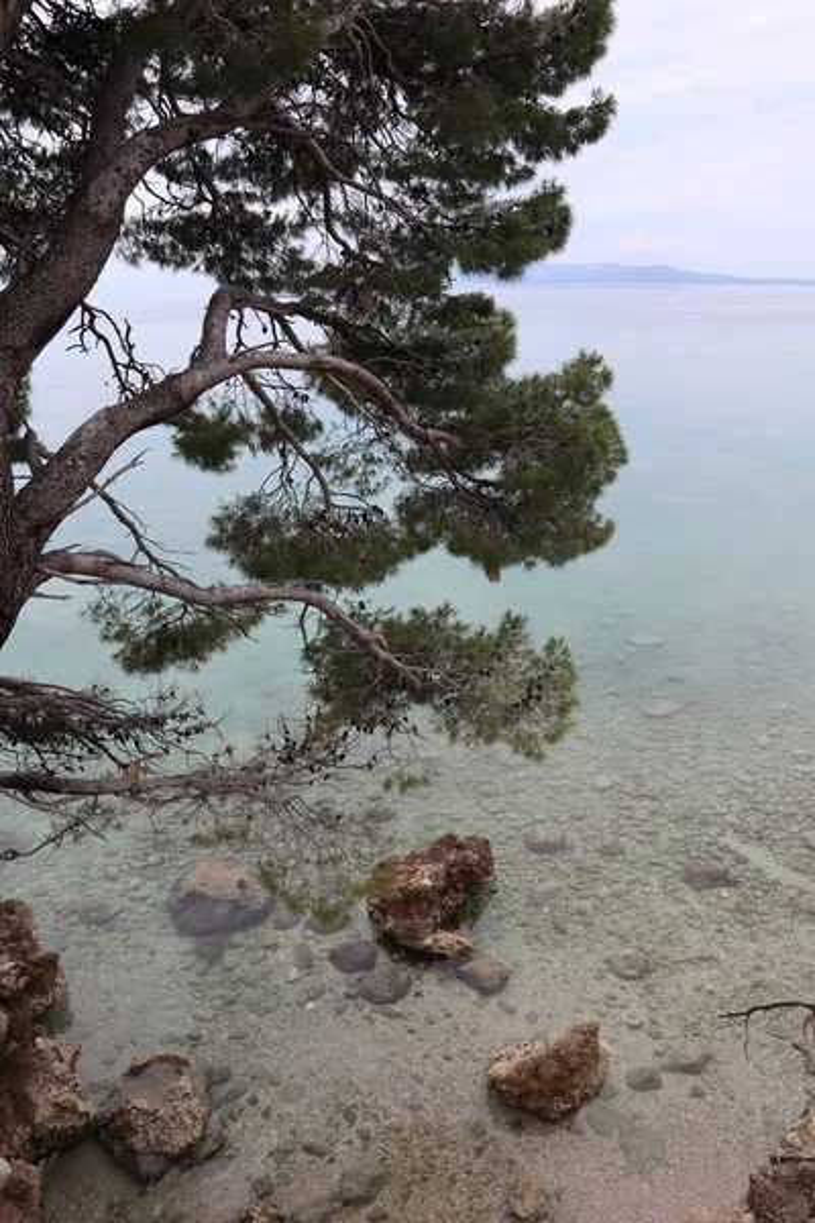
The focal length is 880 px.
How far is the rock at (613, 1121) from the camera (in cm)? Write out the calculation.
Opposite edges: (588, 1111), (631, 1130)
Real size ≈ 34.3 cm
Size in the image = √((631 − 588)² + (1130 − 1111)²) = 47 px
Distance = focal length × real size / size in the image = 880 × 34.3 / 47 = 642.2 cm
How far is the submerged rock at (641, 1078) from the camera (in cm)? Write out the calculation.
Opposite edges: (625, 1079), (662, 1079)
Real size ≈ 28.2 cm
Size in the image = 662 − 625 = 37 px
Distance = focal length × real size / size in the image = 880 × 28.2 / 37 = 670.7 cm
